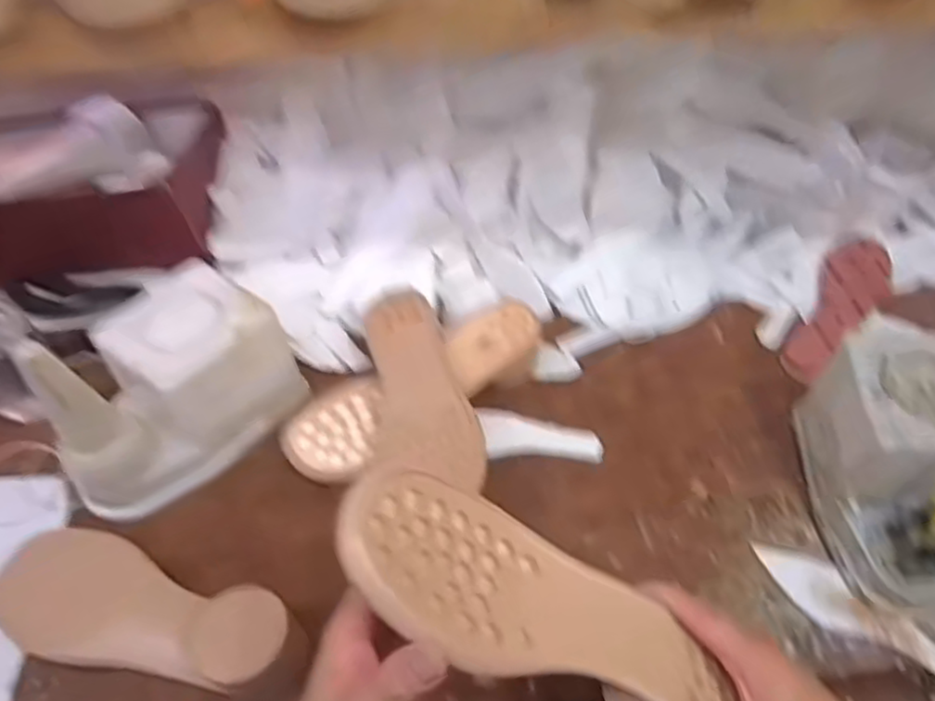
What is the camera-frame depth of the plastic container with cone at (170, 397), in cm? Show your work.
Opposite edges: (57, 452), (287, 339)
Physical size across the line of sight ≈ 21.1 cm
Size in the image = sqrt((287 - 57)^2 + (452 - 339)^2) = 256 px
Focal length ≈ 720 px
Depth = focal length * physical size / size in the image = 720 * 21.1 / 256 = 59.3 cm
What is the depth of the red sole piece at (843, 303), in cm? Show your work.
Opposite edges: (885, 249), (781, 361)
Physical size across the line of sight ≈ 15.5 cm
Size in the image = sqrt((885 - 781)^2 + (361 - 249)^2) = 153 px
Depth = focal length * physical size / size in the image = 720 * 15.5 / 153 = 72.9 cm
